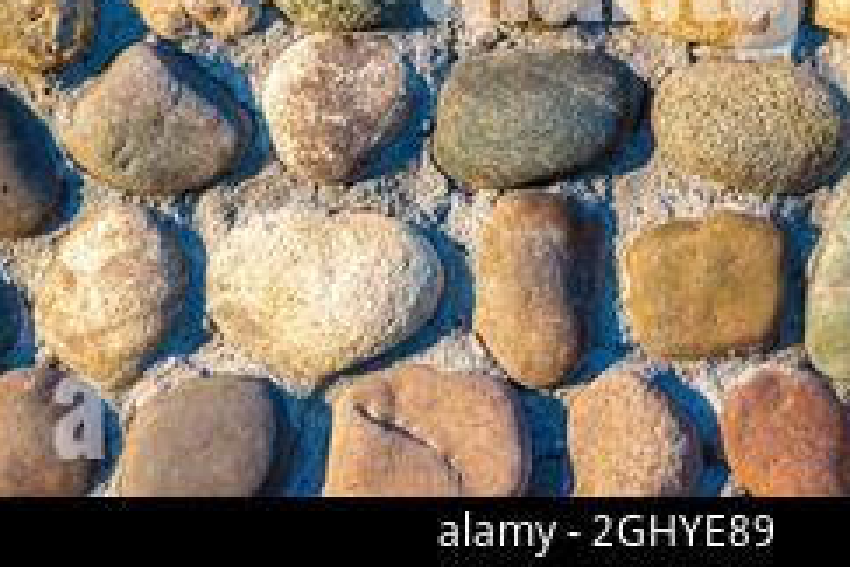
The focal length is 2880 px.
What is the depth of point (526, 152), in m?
1.483
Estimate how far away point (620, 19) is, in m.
1.495
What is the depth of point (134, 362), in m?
1.489
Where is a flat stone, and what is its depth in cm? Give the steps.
Location: (320, 288)
Endpoints: (211, 295), (442, 281)
Size in the image = sqrt((442 - 211)**2 + (295 - 281)**2) = 231 px
True size ~ 11.9 cm
Depth = focal length * true size / size in the image = 2880 * 11.9 / 231 = 148.4 cm
